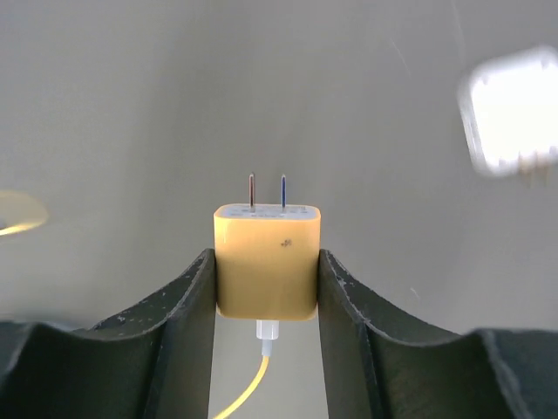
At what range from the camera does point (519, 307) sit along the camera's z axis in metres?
0.26

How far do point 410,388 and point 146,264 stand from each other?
0.22 meters

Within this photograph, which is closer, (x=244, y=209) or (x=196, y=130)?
(x=244, y=209)

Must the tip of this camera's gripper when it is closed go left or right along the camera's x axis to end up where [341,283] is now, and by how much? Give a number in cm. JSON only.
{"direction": "right", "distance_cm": 2.3}

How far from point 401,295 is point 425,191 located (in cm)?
7.9

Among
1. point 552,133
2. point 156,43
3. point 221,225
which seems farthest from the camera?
point 552,133

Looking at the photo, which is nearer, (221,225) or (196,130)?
(221,225)

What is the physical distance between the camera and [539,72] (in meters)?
0.25

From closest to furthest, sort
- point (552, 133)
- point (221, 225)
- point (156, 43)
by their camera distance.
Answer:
1. point (221, 225)
2. point (156, 43)
3. point (552, 133)

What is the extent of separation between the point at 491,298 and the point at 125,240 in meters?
0.27

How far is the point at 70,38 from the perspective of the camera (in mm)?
224

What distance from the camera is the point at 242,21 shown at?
23.2 centimetres

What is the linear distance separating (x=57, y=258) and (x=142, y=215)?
0.215 ft

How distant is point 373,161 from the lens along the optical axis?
245 millimetres

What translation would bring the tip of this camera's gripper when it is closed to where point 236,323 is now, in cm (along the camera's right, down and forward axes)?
(-2.7, 6.0, 9.6)

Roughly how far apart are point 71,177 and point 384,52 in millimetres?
235

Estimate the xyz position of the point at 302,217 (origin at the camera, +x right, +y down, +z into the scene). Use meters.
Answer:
(0.009, 0.002, 0.131)

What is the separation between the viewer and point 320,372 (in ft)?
0.83

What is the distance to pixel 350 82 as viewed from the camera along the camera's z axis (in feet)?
0.79

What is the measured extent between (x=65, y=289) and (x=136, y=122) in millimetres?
125

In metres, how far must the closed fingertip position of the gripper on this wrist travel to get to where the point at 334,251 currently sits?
0.11

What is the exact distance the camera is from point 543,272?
0.26m

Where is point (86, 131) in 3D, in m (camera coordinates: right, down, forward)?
(-0.130, -0.055, 0.229)

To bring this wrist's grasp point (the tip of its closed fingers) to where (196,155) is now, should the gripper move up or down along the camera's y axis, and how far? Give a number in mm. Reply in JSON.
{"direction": "up", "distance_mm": 59}

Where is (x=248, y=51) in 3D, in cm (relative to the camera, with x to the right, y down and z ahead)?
(-2.1, -11.0, 23.3)

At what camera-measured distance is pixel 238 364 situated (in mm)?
248
